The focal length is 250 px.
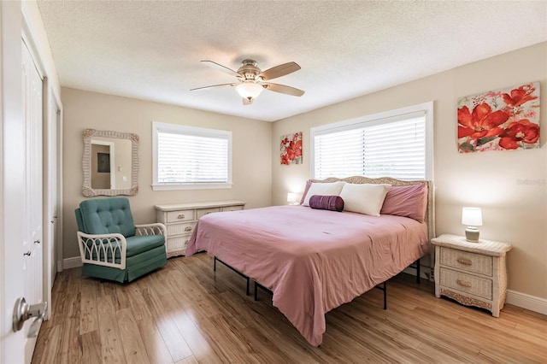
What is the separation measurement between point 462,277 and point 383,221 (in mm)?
879

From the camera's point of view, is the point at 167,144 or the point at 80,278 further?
the point at 167,144

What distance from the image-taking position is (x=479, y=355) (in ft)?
5.85

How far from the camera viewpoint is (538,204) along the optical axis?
7.77 feet

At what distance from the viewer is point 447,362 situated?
5.64 feet

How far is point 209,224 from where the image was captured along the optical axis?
2934 mm

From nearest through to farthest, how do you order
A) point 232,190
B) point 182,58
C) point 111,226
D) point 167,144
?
point 182,58 < point 111,226 < point 167,144 < point 232,190

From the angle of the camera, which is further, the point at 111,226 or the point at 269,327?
the point at 111,226

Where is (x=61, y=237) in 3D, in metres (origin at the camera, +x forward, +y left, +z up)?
(3.33, 2.84, -0.75)

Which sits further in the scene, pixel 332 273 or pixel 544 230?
pixel 544 230

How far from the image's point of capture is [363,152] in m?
3.83

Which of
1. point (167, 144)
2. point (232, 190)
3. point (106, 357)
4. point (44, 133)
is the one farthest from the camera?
point (232, 190)

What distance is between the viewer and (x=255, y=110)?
4625 millimetres

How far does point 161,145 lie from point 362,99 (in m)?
3.36

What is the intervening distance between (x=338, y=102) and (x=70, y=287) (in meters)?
4.42

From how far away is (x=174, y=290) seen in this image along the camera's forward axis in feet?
9.16

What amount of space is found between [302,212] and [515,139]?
7.70ft

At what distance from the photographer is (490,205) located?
2650 mm

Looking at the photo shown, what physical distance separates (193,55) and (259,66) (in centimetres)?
69

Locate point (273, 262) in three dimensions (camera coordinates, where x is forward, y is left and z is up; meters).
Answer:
(1.92, 0.00, -0.63)

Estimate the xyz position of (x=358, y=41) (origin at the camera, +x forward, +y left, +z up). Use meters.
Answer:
(2.32, -0.79, 1.31)

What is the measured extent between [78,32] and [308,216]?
288 cm

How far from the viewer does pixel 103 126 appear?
3.70 m
